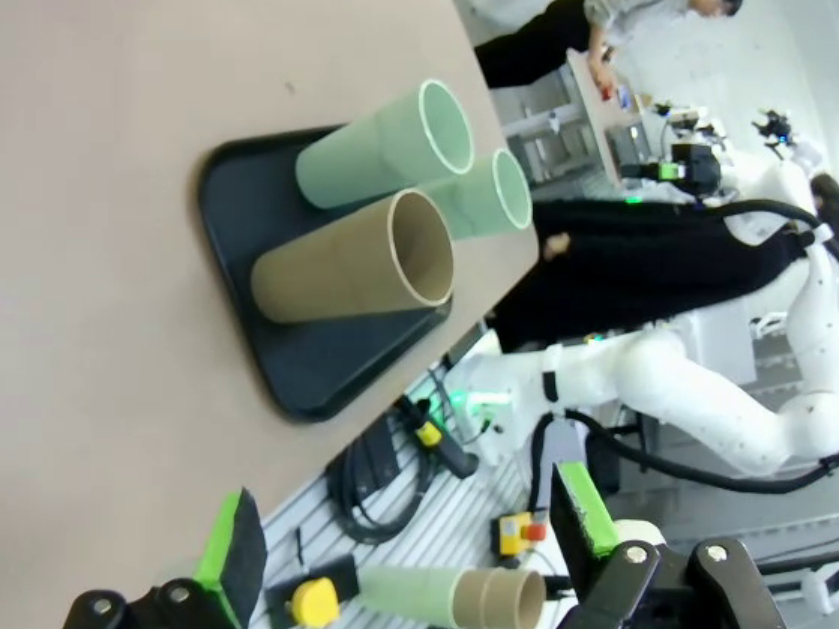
Prompt: narrower than 3.7 centimeters, the tan cup @ (383,258)? Return a boolean.
Response: false

Prompt: Report the longest visible dimension of the tan cup @ (383,258). Round it.
Response: Roughly 17 centimeters at its longest.

Prompt: Estimate how far the tan cup @ (383,258) lies from the black tray @ (315,365) in the physical scene. Round it.
Response: Close to 18 centimeters.

